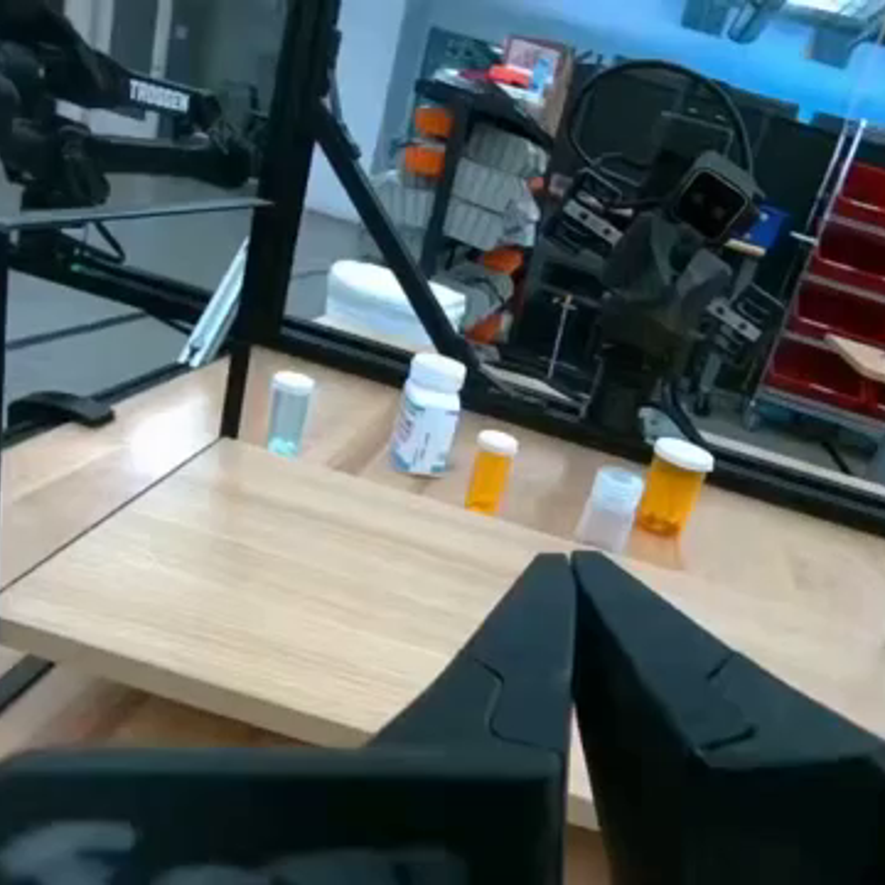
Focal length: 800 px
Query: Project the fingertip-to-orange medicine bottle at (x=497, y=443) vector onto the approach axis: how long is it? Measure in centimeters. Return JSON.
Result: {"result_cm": 39.6}
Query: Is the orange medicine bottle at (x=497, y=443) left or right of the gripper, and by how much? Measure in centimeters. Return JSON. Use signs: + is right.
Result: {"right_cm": -0.6}
